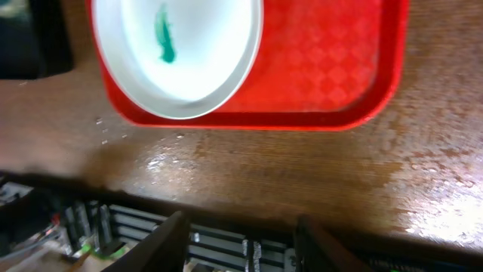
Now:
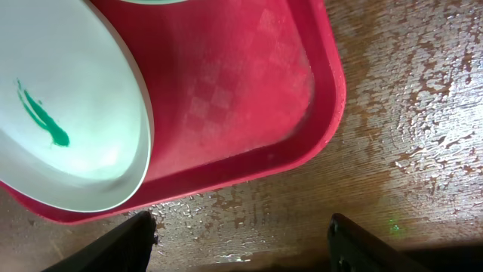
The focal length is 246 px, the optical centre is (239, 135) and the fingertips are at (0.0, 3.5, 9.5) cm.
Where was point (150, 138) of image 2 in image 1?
[243, 78]
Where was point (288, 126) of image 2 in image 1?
[344, 102]
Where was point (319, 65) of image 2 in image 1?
[384, 66]
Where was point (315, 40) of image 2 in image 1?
[389, 46]
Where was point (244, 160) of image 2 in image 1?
[300, 117]
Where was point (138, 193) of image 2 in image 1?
[205, 116]
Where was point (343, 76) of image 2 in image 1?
[398, 80]
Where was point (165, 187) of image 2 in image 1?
[225, 119]
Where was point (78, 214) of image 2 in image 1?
[151, 117]
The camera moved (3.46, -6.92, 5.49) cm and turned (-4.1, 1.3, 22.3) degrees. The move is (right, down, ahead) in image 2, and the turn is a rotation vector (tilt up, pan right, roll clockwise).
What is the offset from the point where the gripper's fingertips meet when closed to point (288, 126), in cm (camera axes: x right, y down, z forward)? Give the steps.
In image 1: (344, 102)
Lens distortion: small
With the camera's turn undone = (344, 102) rotated by (4.1, -1.3, -22.3) degrees = (316, 48)
Parallax in y = 48 - 126 = -78 px
Pixels from centre = 48 - 135 = -87 px
Depth = (focal length · move down - pixels from centre · move ahead) / parallax = (246 · (-6.92) - (-87) · 5.49) / (-78) = (-1702.32 - (-477.63)) / (-78) = -1224.69 / (-78) = 15.7 cm
Right of the camera = (x - centre x) · depth / focal length = (288 - 239) · 15.7 / 246 = 3.1 cm
Down from the camera = (y - centre y) · depth / focal length = (126 - 135) · 15.7 / 246 = -0.6 cm
Offset = (right, down, depth) - fingertips = (3.1, -0.6, 15.7) - (0.0, 3.5, 9.5) = (3.1, -4.1, 6.2) cm
Is that point where the fingertips would close? no
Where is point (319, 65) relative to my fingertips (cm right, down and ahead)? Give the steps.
In image 1: (384, 66)
Lens distortion: small
With the camera's turn undone = (384, 66) rotated by (4.1, -1.3, -22.3) degrees = (340, -2)
Parallax in y = -2 - 65 = -67 px
Pixels from centre = -2 - 135 = -137 px
Depth = (focal length · move down - pixels from centre · move ahead) / parallax = (246 · (-6.92) - (-137) · 5.49) / (-67) = (-1702.32 - (-752.13)) / (-67) = -950.19 / (-67) = 14.2 cm
Right of the camera = (x - centre x) · depth / focal length = (319 - 239) · 14.2 / 246 = 4.6 cm
Down from the camera = (y - centre y) · depth / focal length = (65 - 135) · 14.2 / 246 = -4.0 cm
Offset = (right, down, depth) - fingertips = (4.6, -4.0, 14.2) - (0.0, 3.5, 9.5) = (4.6, -7.5, 4.7) cm
Is that point where the fingertips would close? no
